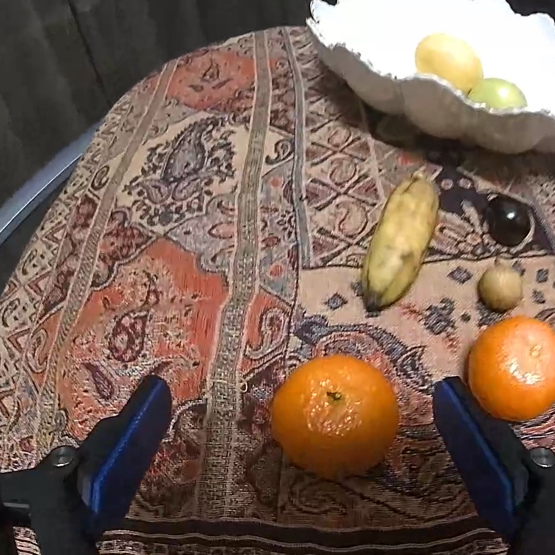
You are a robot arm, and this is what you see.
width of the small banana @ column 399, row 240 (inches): 1
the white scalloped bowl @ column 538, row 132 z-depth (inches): 7
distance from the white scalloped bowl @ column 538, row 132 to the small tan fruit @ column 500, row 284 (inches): 4
